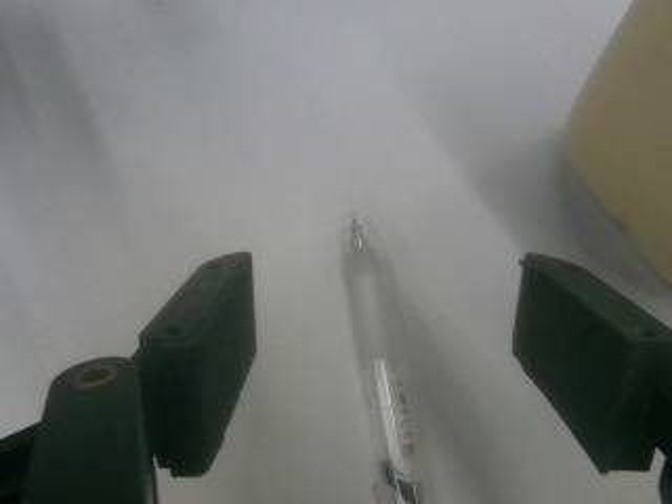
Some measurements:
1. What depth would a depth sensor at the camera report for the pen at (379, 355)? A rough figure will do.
156 mm.
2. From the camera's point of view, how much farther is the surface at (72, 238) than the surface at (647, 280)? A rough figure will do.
28 mm.
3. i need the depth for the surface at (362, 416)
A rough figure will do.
151 mm.
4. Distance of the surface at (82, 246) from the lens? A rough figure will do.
182 mm.
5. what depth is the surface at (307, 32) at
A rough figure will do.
204 mm.
